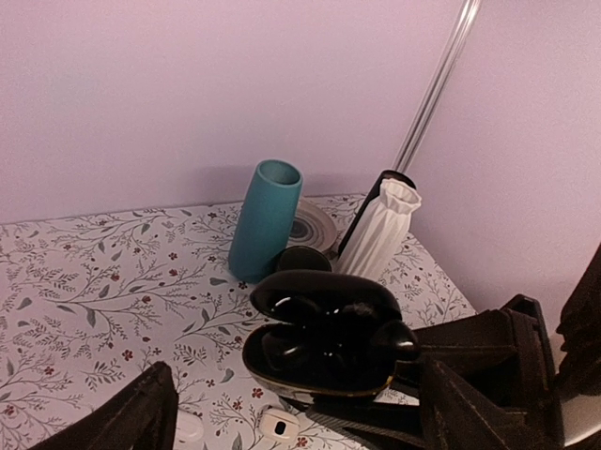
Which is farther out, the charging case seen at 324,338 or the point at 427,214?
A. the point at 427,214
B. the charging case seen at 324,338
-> A
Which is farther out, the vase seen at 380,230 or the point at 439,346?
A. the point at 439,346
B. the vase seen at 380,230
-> B
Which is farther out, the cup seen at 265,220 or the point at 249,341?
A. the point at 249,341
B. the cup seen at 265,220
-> B
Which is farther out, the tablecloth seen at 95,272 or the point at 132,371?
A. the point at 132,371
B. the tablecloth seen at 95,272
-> B
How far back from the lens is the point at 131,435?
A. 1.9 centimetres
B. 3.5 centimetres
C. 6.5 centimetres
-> C
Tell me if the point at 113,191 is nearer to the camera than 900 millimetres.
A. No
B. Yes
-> B
